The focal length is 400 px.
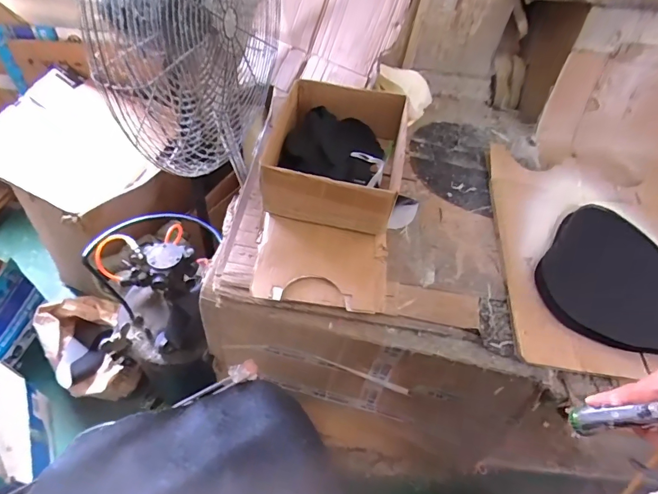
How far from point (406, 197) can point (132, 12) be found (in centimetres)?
66.8

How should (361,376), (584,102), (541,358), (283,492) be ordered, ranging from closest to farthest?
(283,492) → (541,358) → (361,376) → (584,102)

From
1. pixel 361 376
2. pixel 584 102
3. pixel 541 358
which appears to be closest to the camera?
pixel 541 358

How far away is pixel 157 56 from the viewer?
82.7 centimetres

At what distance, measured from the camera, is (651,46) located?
3.584ft

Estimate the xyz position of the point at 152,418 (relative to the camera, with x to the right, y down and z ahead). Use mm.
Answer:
(-239, 231, 538)

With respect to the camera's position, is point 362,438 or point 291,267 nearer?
point 291,267

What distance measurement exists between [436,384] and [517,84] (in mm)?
1010

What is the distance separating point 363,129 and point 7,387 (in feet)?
3.95

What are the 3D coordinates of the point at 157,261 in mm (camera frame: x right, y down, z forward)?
(-417, 35, 968)

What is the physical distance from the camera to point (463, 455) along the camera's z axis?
3.328ft

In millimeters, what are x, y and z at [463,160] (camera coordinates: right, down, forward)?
(372, -241, 1127)

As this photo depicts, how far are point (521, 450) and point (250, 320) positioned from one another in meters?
0.99

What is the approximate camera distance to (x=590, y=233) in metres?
0.96

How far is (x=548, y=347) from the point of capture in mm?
791

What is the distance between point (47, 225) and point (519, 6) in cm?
165.0

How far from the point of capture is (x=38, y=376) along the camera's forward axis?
1422mm

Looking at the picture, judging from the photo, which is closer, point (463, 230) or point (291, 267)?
point (291, 267)

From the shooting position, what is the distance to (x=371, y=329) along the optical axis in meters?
0.79

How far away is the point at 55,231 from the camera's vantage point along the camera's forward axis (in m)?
1.36

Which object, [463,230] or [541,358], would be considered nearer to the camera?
[541,358]

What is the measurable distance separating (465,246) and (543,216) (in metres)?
0.27

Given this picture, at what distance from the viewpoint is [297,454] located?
56.2 cm
